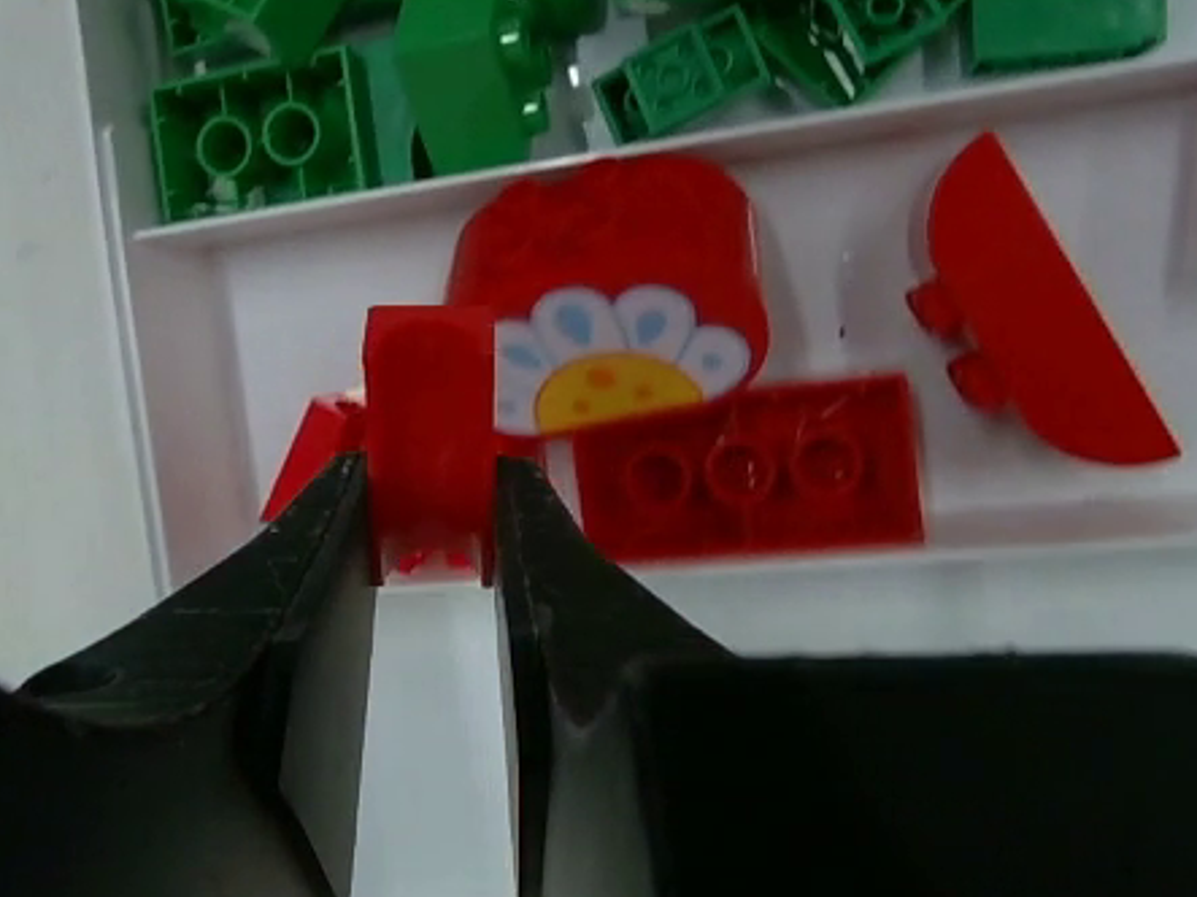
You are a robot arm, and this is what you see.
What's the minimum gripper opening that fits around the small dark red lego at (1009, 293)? 2.9 cm
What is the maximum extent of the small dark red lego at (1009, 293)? 5.3 cm
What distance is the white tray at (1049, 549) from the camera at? 19.9 cm
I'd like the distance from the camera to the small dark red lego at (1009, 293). 18.0 cm
